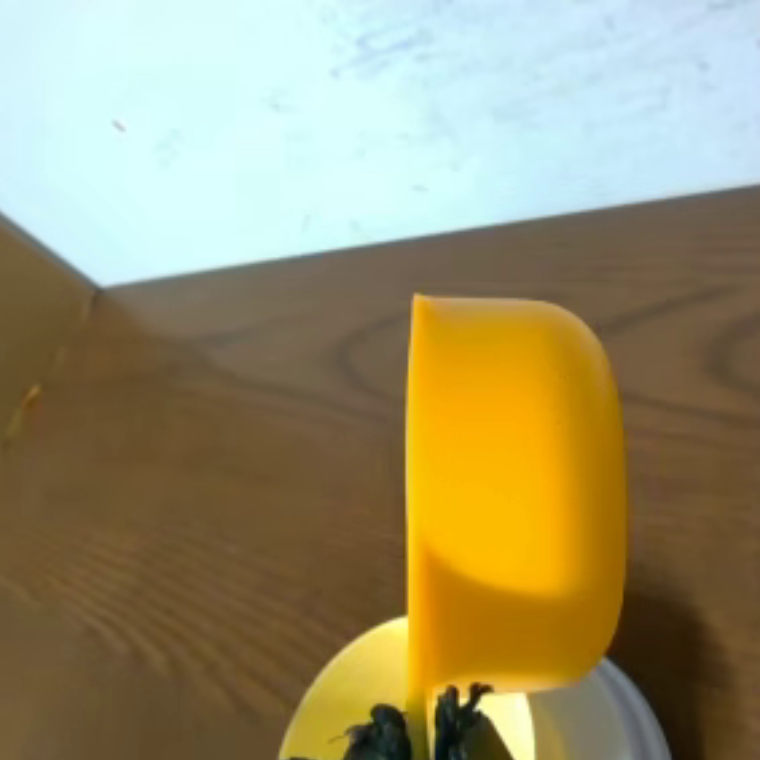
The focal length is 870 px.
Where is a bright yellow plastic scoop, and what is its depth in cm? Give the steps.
Pixel: (519, 498)
Edges: (515, 302), (515, 688)
Span in pixels = 688 - 302 = 386 px
Physical span ≈ 4.9 cm
Distance = focal length · physical span / span in pixels = 870 · 4.9 / 386 = 11.0 cm
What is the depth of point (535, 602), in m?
0.10
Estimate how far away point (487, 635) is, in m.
0.10
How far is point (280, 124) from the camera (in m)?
0.58
